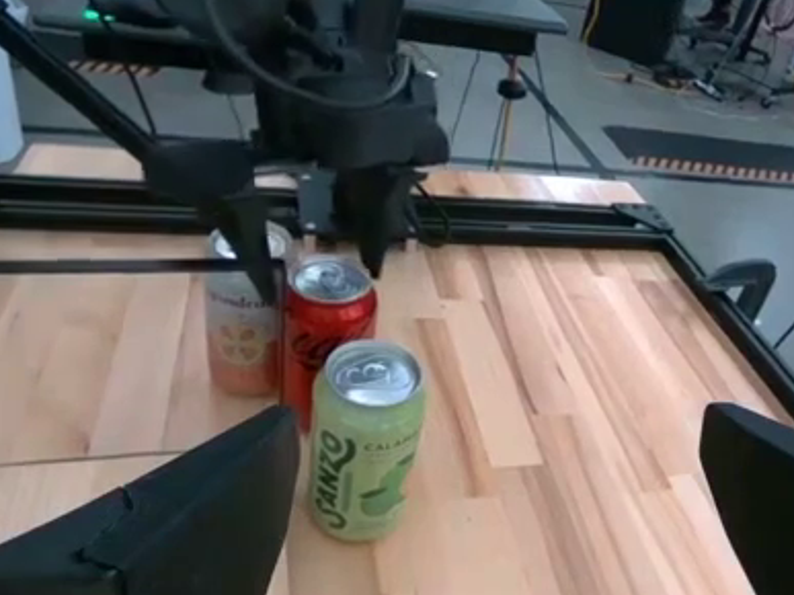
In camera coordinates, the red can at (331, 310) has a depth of 42.4 centimeters.
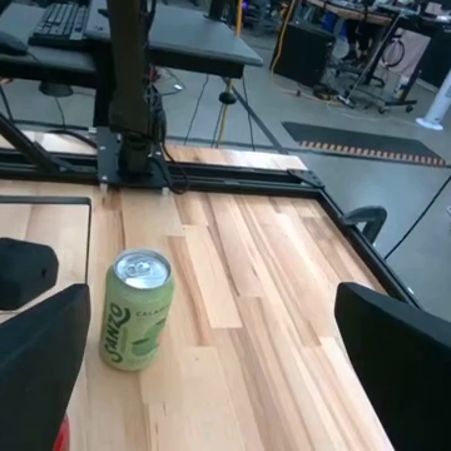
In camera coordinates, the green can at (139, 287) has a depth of 35.7 centimeters.
